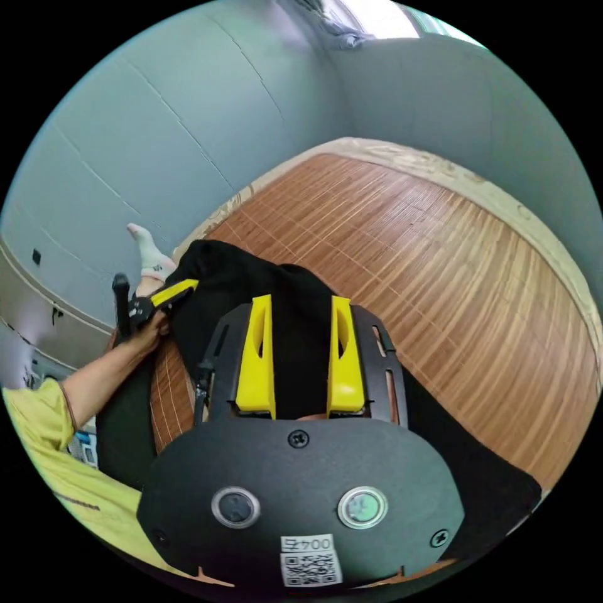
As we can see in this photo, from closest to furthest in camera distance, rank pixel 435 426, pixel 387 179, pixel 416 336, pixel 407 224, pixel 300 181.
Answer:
pixel 435 426 → pixel 416 336 → pixel 407 224 → pixel 387 179 → pixel 300 181

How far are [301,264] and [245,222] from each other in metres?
0.241

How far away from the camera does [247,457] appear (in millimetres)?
39

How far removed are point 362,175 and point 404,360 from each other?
0.409m

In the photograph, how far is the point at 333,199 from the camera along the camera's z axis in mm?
328

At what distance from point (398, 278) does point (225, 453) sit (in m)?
0.243

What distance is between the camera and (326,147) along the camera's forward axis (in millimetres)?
493

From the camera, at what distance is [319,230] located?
29.8 cm

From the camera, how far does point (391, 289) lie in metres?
0.207

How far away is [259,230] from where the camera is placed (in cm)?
37.0

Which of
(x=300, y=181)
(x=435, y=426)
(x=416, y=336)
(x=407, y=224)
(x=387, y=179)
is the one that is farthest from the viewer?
(x=300, y=181)

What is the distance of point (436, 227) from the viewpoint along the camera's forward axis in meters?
0.219

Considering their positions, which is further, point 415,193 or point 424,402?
point 415,193

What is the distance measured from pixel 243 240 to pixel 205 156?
2.561 ft

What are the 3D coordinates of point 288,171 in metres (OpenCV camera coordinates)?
(-0.034, -0.424, 0.474)

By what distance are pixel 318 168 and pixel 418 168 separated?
275 millimetres

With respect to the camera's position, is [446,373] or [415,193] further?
[415,193]

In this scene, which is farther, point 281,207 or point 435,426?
point 281,207

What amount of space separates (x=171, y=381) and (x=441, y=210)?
2.036 ft

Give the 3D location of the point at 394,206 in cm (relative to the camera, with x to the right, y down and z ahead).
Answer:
(17.6, -17.8, 26.6)

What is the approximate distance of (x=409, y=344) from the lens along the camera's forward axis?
0.172 meters

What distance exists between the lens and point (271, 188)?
0.452 m

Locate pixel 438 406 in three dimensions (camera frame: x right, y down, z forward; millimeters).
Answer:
(143, 106, 127)
